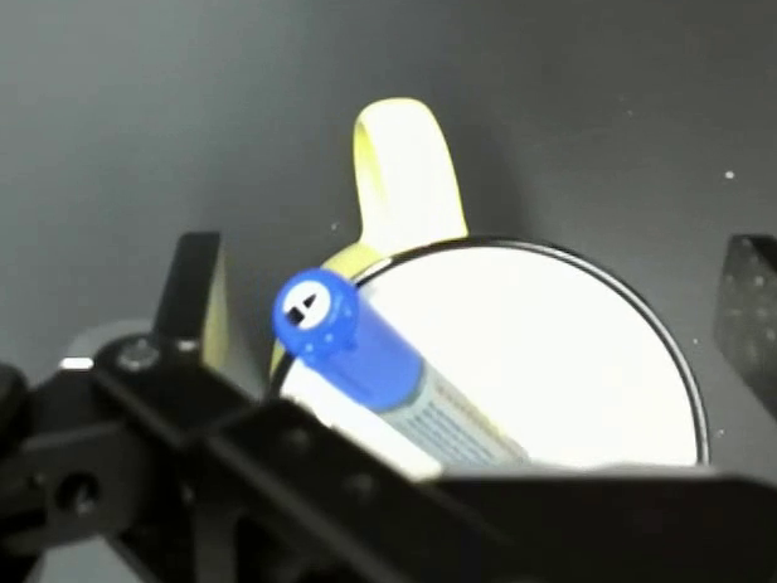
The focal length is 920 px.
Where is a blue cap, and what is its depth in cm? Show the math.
Pixel: (335, 335)
Opposite edges: (316, 372), (376, 312)
Size in the image = sqrt((376 - 316)^2 + (372 - 312)^2) = 85 px
Real size ≈ 1.6 cm
Depth = focal length * real size / size in the image = 920 * 1.6 / 85 = 17.3 cm
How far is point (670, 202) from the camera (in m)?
0.29
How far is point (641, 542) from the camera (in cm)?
8.6
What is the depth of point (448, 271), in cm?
19.8
